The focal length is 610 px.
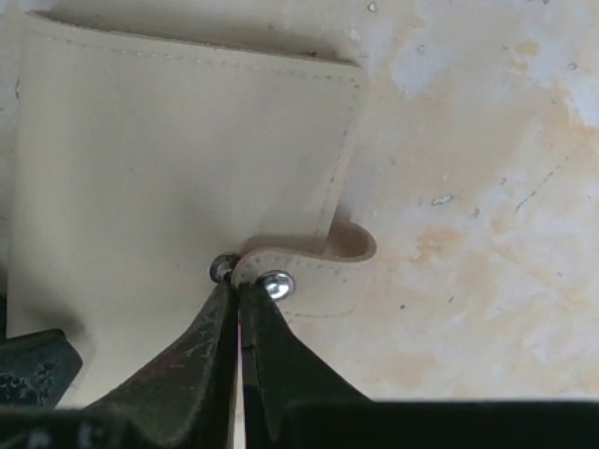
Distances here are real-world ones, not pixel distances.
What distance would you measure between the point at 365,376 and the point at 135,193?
108 millimetres

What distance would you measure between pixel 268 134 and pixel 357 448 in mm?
105

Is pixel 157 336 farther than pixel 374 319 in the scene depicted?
No

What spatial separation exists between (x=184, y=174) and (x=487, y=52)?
8.5cm

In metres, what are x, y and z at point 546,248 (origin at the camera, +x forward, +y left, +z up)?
(0.198, -0.078, -0.007)

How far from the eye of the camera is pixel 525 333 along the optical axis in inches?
8.45

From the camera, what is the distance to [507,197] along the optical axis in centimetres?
18.3

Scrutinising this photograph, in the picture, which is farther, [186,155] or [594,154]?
[594,154]

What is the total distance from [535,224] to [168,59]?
0.126 meters

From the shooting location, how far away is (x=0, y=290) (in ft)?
0.485

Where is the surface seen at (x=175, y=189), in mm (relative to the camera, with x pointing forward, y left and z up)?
(131, 27, 8)

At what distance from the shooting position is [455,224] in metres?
0.182

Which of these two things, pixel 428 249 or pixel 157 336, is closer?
pixel 157 336

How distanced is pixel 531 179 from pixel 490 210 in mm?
15

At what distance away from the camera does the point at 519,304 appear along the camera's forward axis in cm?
20.6

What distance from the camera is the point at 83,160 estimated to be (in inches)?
4.82

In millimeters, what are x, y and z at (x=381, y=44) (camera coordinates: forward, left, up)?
(148, -20, 44)

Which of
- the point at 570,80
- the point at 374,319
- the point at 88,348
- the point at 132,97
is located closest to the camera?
the point at 132,97

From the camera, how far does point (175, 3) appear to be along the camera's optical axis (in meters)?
0.129

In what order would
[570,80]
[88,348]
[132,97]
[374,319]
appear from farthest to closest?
1. [374,319]
2. [570,80]
3. [88,348]
4. [132,97]

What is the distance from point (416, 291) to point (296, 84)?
0.285 feet

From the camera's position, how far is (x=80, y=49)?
11.3cm

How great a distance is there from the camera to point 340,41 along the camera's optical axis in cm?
14.4
